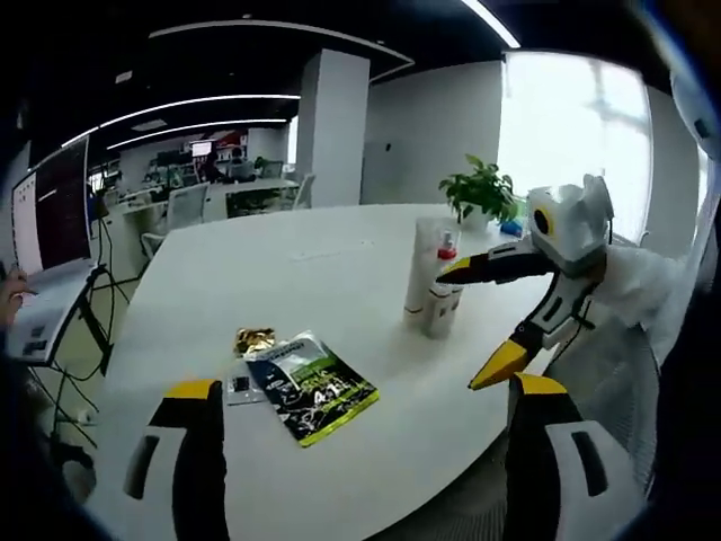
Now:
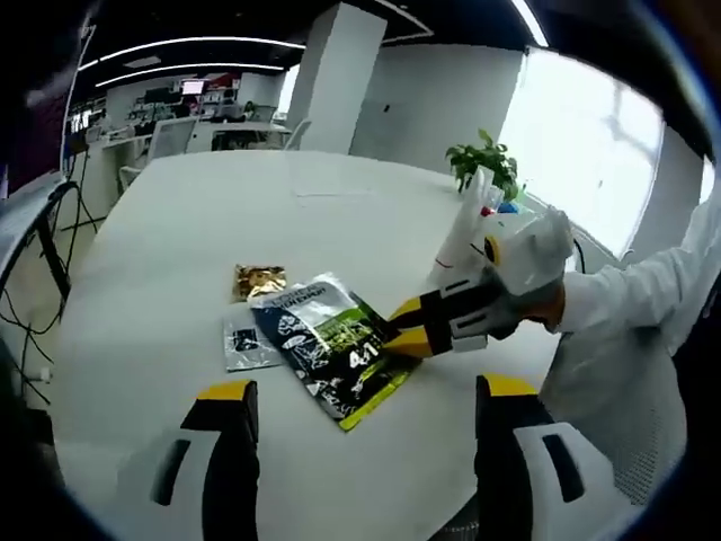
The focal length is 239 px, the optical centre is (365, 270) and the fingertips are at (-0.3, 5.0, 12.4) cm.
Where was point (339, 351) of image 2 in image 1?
[307, 391]
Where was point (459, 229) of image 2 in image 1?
[417, 275]
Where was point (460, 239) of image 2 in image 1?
[419, 285]
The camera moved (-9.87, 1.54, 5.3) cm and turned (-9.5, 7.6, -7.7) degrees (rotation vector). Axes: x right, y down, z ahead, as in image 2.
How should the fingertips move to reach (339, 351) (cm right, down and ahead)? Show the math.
Same point in image 1: (307, 391)
Lens distortion: too large to triangulate
Depth by eye ≈ 21.6 cm
Right of the camera ≈ -2.4 cm
Down from the camera ≈ 7.7 cm
From the fingertips = (right, down, depth) − fingertips = (-2.4, 7.7, 21.6) − (-0.3, 5.0, 12.4) = (-2.1, 2.7, 9.2) cm
Would closing now pinch that exact spot? no
